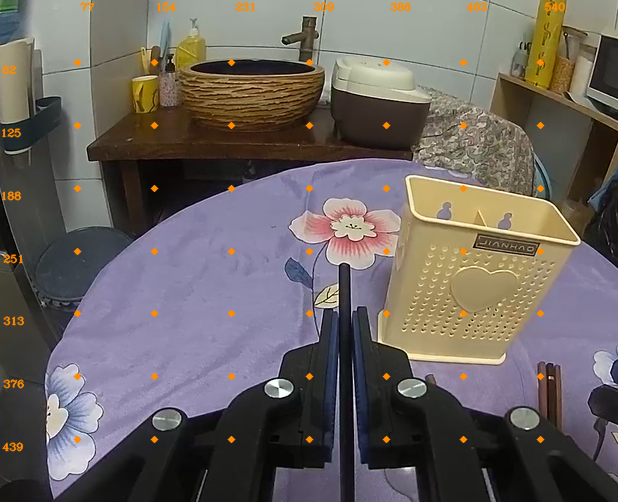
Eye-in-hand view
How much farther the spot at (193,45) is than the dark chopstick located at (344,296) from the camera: 81.5 centimeters.
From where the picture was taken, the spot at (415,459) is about 6.6 centimeters away.
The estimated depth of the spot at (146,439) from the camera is 6.2 centimeters.
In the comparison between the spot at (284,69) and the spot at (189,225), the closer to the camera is the spot at (189,225).
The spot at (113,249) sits 82.2 centimeters from the camera.
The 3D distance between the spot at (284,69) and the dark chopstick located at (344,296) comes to 102.6 centimeters.
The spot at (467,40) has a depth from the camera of 104.7 centimeters.
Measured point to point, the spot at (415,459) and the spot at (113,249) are 91.8 centimeters apart.
